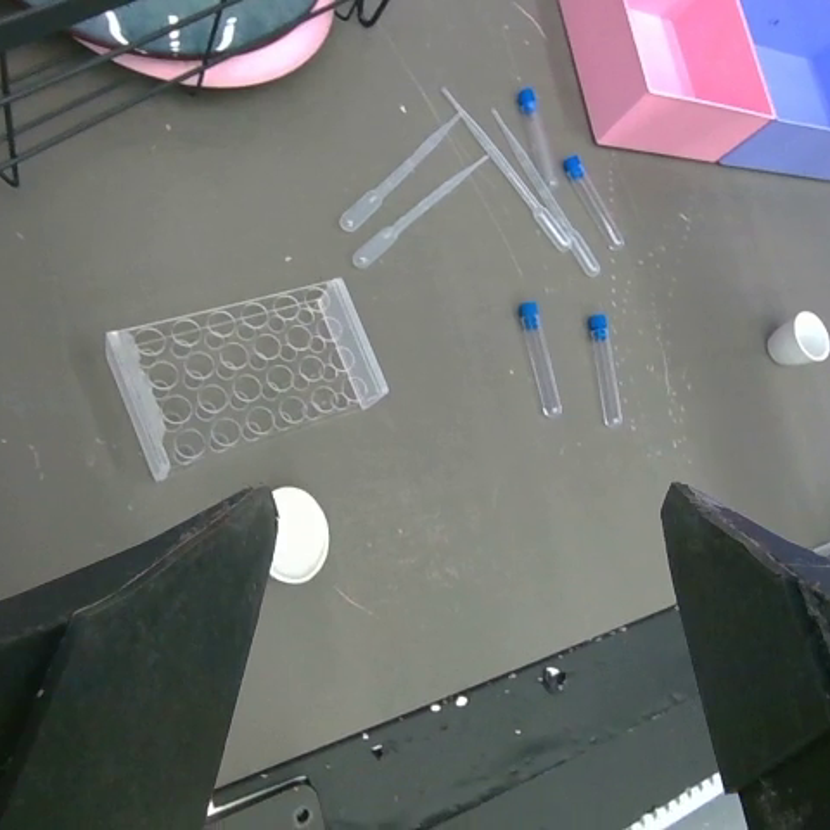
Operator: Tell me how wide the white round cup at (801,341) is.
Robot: About 5.2 centimetres across.
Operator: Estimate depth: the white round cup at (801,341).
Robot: It's roughly 59.0 centimetres from the lens.
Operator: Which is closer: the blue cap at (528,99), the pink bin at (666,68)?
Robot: Looks like the blue cap.
